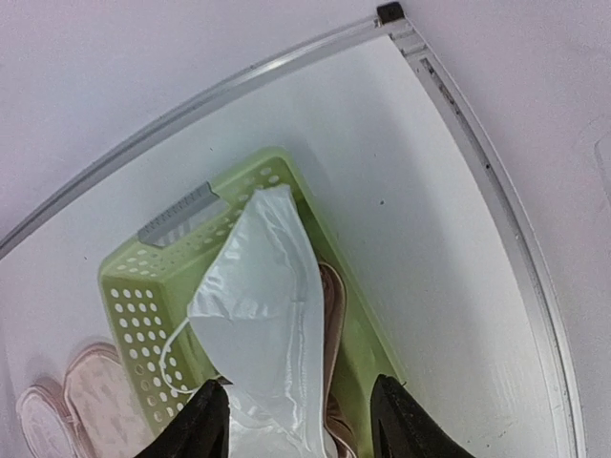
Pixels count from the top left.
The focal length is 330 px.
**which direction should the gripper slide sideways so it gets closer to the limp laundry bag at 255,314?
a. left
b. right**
a.

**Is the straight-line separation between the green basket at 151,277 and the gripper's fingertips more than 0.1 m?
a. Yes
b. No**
a.

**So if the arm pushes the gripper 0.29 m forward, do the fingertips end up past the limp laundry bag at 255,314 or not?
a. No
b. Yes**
b.

